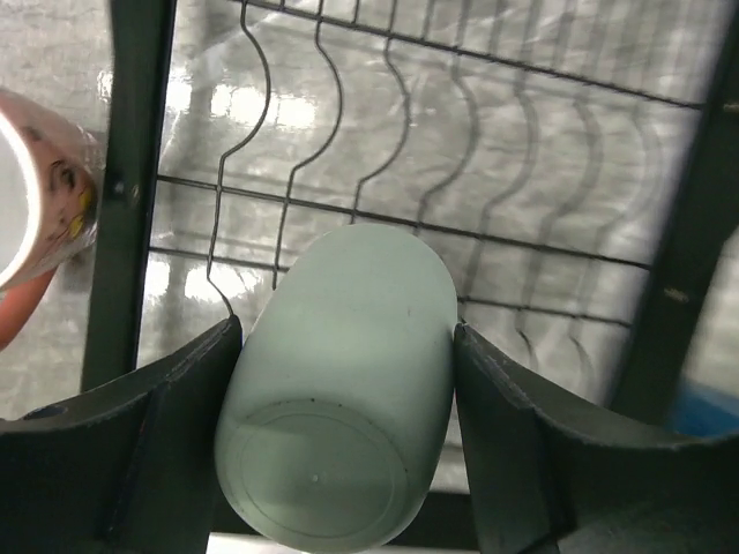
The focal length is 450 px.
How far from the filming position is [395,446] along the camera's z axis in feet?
0.333

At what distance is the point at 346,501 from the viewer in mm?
106

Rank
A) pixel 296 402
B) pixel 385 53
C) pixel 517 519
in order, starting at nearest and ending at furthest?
pixel 517 519
pixel 296 402
pixel 385 53

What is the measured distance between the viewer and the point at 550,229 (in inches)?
10.85

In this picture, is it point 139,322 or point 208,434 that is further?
point 139,322

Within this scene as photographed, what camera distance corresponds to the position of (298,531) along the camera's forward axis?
10.9cm

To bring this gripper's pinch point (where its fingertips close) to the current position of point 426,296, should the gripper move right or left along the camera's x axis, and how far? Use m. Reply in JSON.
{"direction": "right", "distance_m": 0.024}

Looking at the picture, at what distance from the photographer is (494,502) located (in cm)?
9.3

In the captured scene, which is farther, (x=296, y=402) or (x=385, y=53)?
(x=385, y=53)

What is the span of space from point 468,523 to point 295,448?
0.197 m

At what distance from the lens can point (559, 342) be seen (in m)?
0.292

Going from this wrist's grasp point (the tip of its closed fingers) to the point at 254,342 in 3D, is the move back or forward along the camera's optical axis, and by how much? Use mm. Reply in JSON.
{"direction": "back", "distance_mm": 30}

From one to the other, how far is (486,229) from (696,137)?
0.123m

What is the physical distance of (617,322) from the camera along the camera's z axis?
29.4 centimetres

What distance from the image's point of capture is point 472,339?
0.413ft

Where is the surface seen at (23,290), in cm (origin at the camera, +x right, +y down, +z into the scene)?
(-16.0, 0.5, 20.8)

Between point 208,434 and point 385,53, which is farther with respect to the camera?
point 385,53

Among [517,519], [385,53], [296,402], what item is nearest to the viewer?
[517,519]

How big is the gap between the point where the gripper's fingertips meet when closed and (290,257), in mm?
125

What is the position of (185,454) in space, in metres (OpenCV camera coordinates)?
(-0.039, 0.037, 0.095)

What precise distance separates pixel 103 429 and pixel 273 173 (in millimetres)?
204

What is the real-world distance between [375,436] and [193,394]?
42mm

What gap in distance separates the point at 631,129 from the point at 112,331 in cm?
30.5

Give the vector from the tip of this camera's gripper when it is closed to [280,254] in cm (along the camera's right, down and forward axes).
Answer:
(-4.5, -3.2, 11.4)

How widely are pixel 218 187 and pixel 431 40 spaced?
0.467 ft

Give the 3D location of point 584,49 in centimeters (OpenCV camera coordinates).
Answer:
(12.4, -13.2, 25.5)

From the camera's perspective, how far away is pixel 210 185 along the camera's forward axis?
0.825 ft
